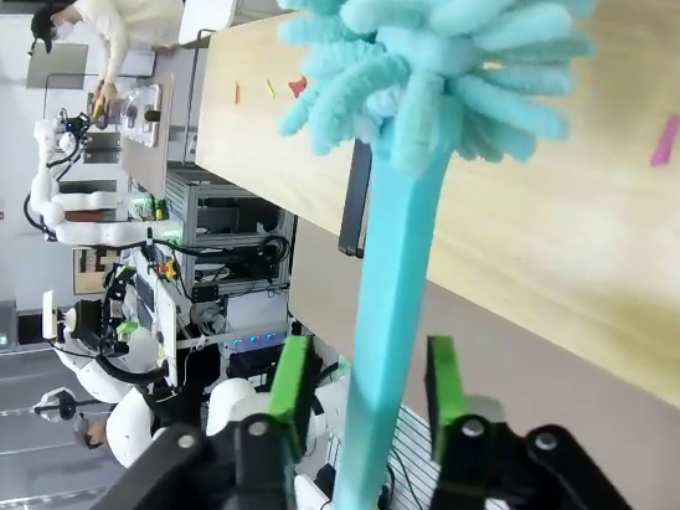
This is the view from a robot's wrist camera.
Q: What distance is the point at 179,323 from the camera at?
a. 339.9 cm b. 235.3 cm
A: b. 235.3 cm
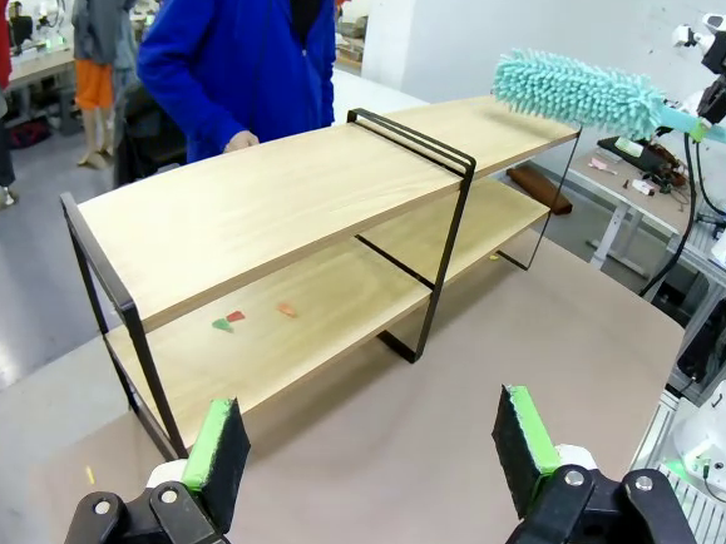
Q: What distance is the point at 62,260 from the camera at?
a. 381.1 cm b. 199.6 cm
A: b. 199.6 cm
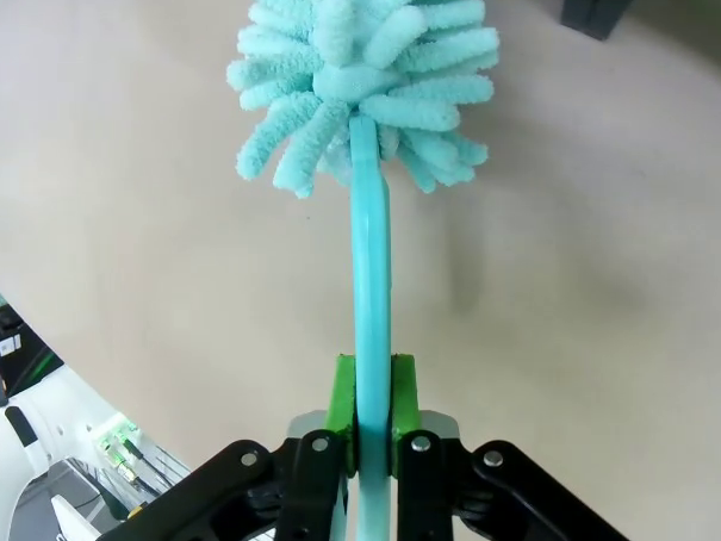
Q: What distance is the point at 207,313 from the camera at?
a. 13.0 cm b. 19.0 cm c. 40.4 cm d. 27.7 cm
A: d. 27.7 cm
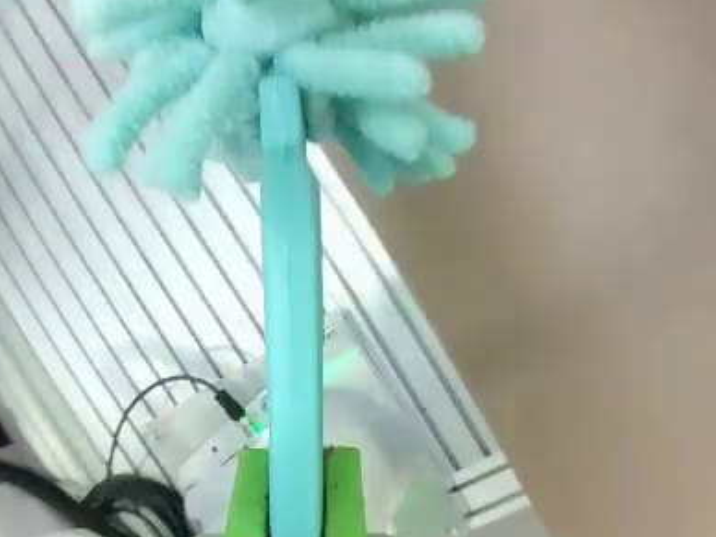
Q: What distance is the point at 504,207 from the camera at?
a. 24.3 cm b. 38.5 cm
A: b. 38.5 cm
